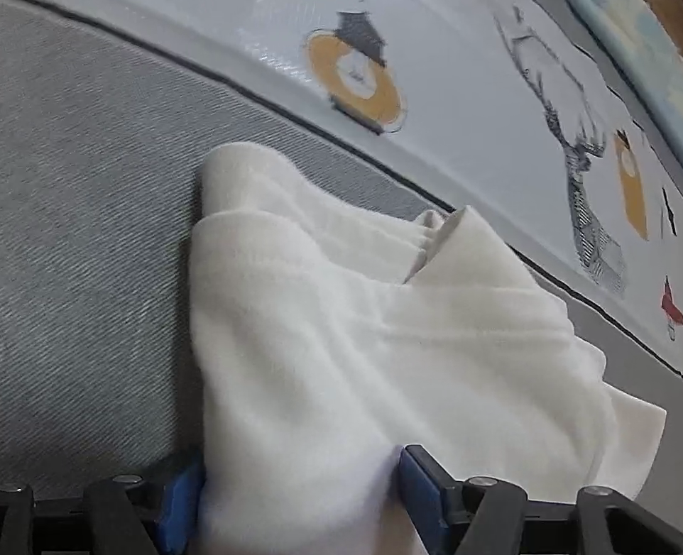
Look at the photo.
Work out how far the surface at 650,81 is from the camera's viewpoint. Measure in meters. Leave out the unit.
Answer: 0.720
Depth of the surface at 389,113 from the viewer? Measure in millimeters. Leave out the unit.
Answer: 262
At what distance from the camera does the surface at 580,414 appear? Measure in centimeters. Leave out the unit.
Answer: 19.8
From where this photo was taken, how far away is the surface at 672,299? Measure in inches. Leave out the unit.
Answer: 21.4
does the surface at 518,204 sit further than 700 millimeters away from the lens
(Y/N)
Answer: N
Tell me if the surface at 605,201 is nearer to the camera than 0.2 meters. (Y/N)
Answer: N
